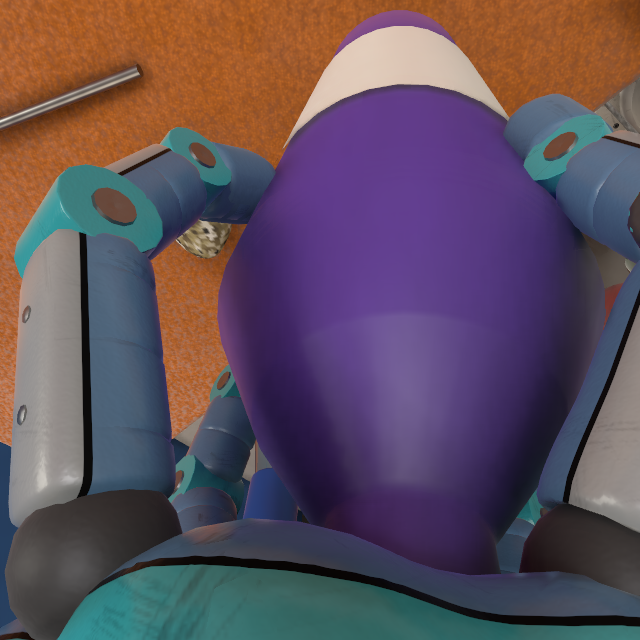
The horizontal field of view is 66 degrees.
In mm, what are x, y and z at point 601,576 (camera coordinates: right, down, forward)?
(23, 21, 41)

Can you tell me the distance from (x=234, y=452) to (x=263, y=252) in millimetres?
61

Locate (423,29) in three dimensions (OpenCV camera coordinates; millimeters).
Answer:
(39, -109, 185)

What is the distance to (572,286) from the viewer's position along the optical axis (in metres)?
0.07

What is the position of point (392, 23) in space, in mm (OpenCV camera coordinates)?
(30, -121, 202)

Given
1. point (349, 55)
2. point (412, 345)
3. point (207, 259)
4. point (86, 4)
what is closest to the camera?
point (412, 345)

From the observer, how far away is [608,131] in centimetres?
7.5

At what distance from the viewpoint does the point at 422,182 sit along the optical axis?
0.07 meters

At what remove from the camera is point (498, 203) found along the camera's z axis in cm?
7.1

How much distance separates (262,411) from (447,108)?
2.74 inches

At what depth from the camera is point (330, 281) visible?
0.07 metres

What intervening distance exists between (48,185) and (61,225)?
37.6 cm

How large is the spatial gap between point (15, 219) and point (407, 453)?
0.44 meters

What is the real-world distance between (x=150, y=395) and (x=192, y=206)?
40 millimetres

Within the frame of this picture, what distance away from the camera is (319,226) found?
0.239 feet

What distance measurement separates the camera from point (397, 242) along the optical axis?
6.7 centimetres

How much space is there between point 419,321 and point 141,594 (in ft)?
0.14

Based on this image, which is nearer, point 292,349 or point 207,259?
point 292,349

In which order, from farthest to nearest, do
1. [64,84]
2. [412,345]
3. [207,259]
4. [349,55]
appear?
1. [207,259]
2. [64,84]
3. [349,55]
4. [412,345]

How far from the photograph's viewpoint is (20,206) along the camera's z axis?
393 mm

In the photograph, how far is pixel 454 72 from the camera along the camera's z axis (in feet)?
0.42

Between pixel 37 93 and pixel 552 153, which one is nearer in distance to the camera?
pixel 552 153

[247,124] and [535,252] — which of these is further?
[247,124]
